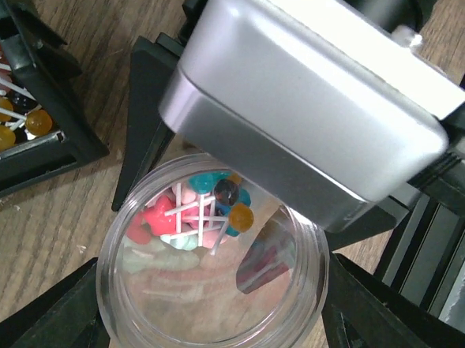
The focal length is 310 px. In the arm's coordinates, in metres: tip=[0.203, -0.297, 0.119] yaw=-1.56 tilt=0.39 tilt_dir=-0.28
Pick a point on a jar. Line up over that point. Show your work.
Jar: at (252, 292)
Where the gripper would land: (216, 270)
Error right in the image: about 0.010 m
Error up in the image: about -0.005 m
Image right, in the arm's axes = (cos(yaw), sin(yaw)) = (cos(-1.56), sin(-1.56)) = (0.011, -1.000)
Image up, in the arm's axes = (-sin(yaw), cos(yaw)) = (1.000, 0.011)
Move = error right * image right + error up * image up = 0.010 * (0.011, -1.000) + (-0.005) * (1.000, 0.011) = (-0.005, -0.010) m
Goal = tip + move = (0.203, -0.297) + (-0.005, -0.010) = (0.198, -0.307) m
Distance to move = sqrt((-0.005)^2 + (-0.010)^2) = 0.011 m
Lined up already (within 0.02 m)? 0.011 < 0.02, so yes
